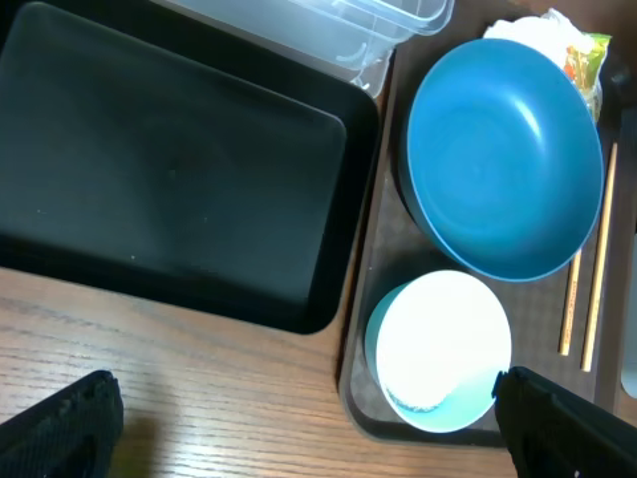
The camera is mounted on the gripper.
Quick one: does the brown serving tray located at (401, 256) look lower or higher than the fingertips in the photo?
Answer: Higher
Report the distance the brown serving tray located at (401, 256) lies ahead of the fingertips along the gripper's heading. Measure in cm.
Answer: Approximately 25.2 cm
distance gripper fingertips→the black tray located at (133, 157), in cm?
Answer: Approximately 25.8 cm
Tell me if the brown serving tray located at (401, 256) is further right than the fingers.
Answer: Yep
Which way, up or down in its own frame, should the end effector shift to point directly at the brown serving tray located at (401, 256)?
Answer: Down
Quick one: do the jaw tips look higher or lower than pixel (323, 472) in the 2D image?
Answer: Higher
